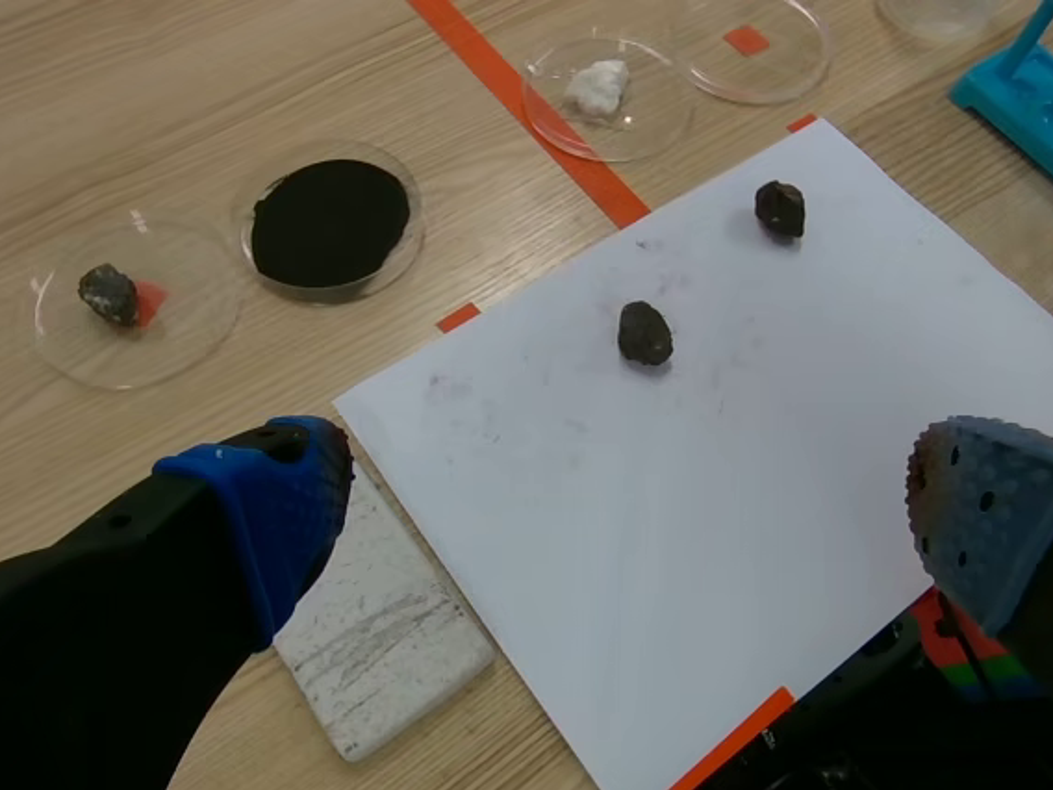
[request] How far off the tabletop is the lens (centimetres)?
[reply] approx. 28.2 centimetres
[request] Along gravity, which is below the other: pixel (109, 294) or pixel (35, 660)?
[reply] pixel (109, 294)
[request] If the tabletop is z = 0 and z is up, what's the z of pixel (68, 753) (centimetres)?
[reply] approx. 20.8 centimetres
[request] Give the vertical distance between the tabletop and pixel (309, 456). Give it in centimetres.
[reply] approx. 19.0 centimetres
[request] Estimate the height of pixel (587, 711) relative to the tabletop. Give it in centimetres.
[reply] approx. 0.0 centimetres
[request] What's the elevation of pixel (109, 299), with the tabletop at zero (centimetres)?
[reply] approx. 1.9 centimetres
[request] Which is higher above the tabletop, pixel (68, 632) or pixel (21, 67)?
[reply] pixel (68, 632)
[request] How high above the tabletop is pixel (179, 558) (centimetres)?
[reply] approx. 20.3 centimetres
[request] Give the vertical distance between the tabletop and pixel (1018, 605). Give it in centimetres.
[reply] approx. 19.5 centimetres
